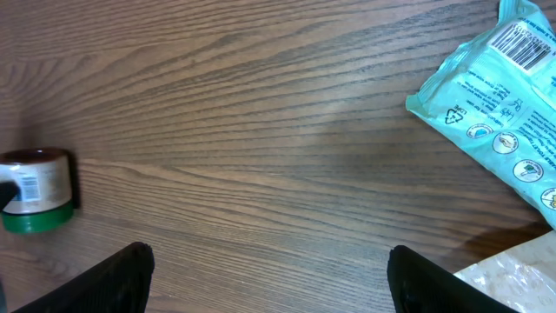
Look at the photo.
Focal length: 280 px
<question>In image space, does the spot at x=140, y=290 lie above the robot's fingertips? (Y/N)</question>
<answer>N</answer>
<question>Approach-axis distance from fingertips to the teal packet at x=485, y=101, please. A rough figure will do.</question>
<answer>9 centimetres</answer>
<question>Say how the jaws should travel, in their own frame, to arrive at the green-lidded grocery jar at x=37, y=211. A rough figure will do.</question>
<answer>Left 27 centimetres, down 12 centimetres, forward 19 centimetres</answer>
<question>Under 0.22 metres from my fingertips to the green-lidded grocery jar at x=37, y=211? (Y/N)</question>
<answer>N</answer>
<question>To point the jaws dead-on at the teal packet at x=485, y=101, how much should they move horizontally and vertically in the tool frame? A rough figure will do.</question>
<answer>Right 12 centimetres, up 3 centimetres</answer>
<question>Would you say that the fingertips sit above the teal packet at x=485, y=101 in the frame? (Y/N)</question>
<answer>N</answer>
